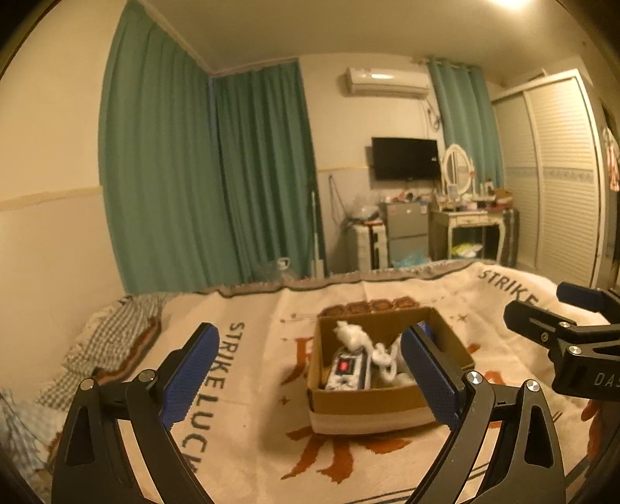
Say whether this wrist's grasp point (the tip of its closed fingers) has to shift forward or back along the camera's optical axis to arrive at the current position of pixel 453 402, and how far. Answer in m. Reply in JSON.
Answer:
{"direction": "back", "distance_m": 0.068}

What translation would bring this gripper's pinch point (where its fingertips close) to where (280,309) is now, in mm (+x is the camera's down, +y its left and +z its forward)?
(95, 71, 497)

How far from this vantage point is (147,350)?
1.631 ft

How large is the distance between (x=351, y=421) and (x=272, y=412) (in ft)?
0.50

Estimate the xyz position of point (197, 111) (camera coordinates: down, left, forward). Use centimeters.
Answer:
(-127.8, 93.8, 159.4)

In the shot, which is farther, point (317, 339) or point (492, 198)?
point (492, 198)

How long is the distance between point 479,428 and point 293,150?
2346 millimetres

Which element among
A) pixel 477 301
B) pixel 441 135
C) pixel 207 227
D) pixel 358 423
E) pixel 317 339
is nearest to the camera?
pixel 358 423

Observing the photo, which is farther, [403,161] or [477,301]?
[403,161]

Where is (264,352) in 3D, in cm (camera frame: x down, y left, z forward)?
(19.5, 9.3, 48.2)

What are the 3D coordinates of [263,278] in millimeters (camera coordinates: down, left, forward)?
(167, 423, 2276)

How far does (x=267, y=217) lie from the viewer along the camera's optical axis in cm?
227.9

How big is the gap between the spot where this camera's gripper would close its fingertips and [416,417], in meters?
0.24

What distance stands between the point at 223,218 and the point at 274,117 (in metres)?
1.11

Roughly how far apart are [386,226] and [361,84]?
1.38 metres

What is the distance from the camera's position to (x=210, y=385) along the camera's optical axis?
395 millimetres

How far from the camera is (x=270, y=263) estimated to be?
90.60 inches

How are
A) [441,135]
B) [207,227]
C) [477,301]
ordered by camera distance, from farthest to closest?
1. [441,135]
2. [207,227]
3. [477,301]

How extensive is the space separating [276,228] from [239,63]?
1.85 m

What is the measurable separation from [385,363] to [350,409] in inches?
4.18

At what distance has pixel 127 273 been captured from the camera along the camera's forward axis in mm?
853

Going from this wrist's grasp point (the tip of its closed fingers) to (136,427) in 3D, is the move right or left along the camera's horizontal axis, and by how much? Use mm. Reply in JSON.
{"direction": "left", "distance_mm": 53}

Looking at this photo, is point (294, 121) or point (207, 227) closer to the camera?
point (207, 227)

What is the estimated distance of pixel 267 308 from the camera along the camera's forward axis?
64.7 cm

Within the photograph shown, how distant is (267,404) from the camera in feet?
1.15

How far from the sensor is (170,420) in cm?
6.2

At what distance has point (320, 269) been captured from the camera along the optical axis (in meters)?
2.29
